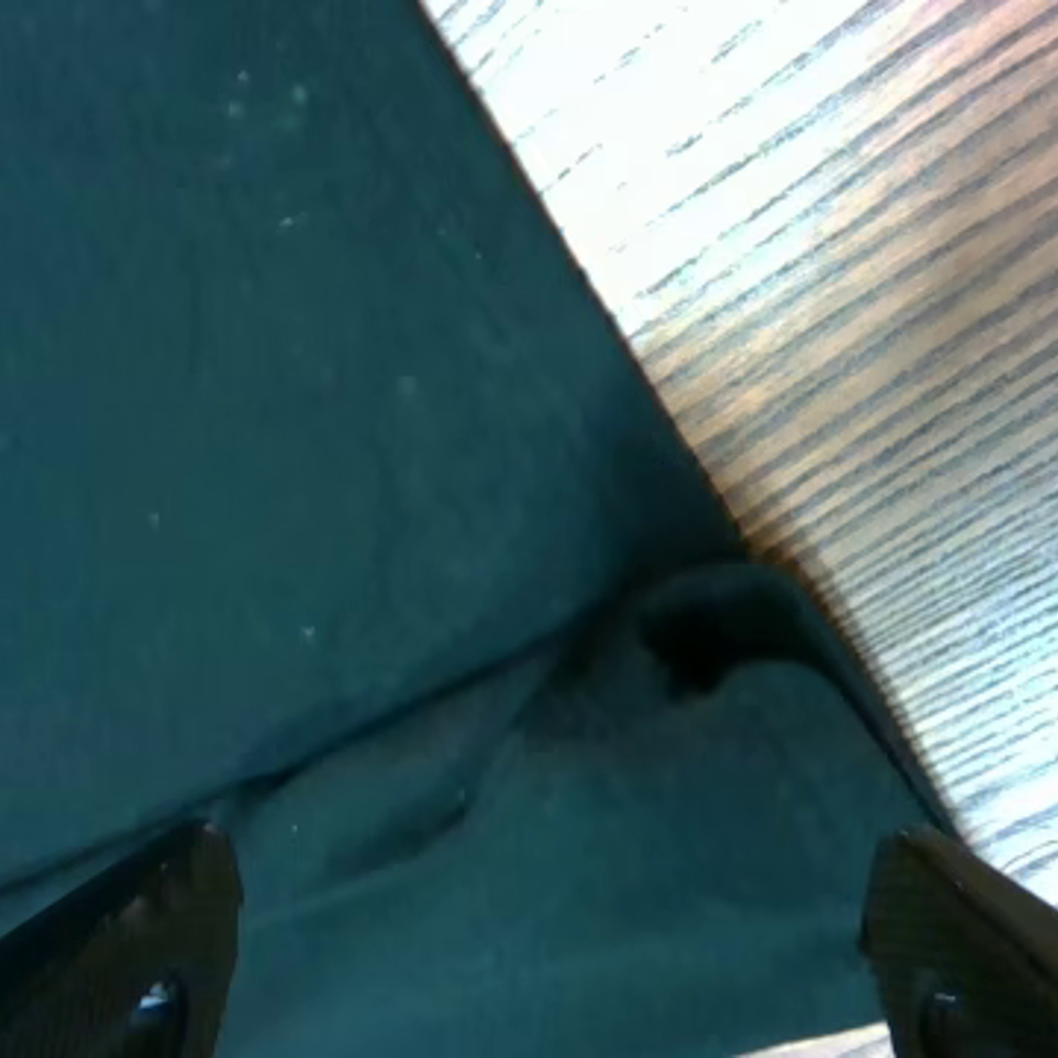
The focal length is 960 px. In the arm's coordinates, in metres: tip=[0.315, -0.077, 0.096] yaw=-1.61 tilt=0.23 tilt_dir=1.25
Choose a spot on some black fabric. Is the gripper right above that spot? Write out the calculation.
Black fabric: at (151, 439)
Spot straight below the gripper: (667, 519)
Error right in the picture: about -0.116 m
Error up in the picture: about 0.007 m
Picture right, in the arm's axes = (cos(yaw), sin(yaw)) = (cos(-1.61), sin(-1.61)) = (-0.039, -0.999)
Picture up, in the arm's axes = (-sin(yaw), cos(yaw)) = (0.999, -0.039)
Move = error right * picture right + error up * picture up = -0.116 * (-0.039, -0.999) + 0.007 * (0.999, -0.039) = (0.012, 0.116) m
Target = tip + move = (0.315, -0.077) + (0.012, 0.116) = (0.327, 0.039) m
Distance to move = sqrt(0.012^2 + 0.116^2) = 0.117 m
Lined up (within 0.02 m)? 0.117 >= 0.02, so no
